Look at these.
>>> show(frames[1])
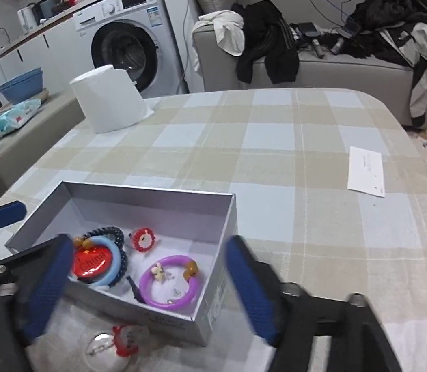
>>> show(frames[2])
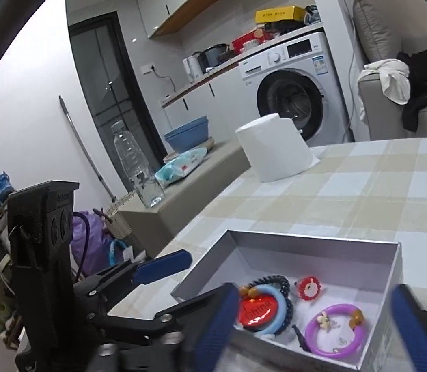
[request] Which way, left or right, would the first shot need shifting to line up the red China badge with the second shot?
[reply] right
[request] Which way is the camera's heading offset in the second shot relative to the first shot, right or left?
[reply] left
